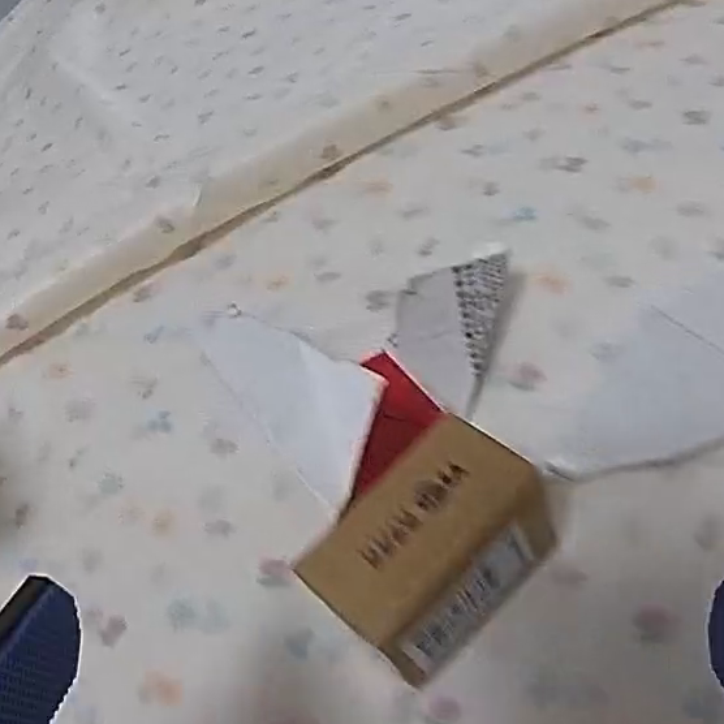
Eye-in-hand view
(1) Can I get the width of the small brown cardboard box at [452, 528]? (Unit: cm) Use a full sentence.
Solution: The estimated width of the small brown cardboard box at [452, 528] is 4.5 centimeters.
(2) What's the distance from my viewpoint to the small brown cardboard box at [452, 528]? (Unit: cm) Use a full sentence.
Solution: Looking through the camera, the small brown cardboard box at [452, 528] is about 14.7 centimeters away.
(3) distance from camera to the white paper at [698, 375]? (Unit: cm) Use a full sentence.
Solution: The white paper at [698, 375] has a depth from the camera of 18.5 centimeters.
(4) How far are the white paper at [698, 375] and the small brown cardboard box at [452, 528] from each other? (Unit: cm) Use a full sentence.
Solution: The segment joining the white paper at [698, 375] and the small brown cardboard box at [452, 528] has a length of 7.9 centimeters.
